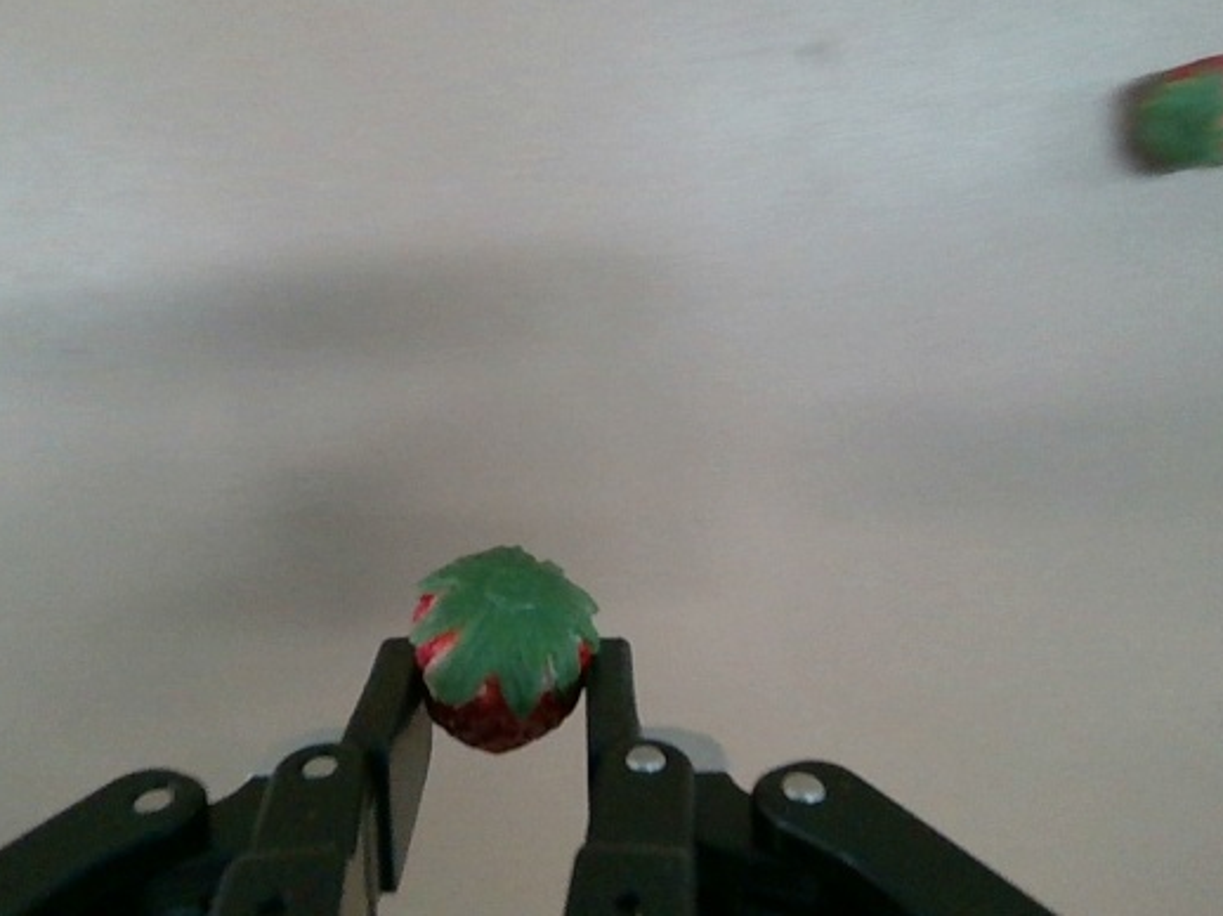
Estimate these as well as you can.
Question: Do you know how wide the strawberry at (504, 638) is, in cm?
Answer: Approximately 2.9 cm.

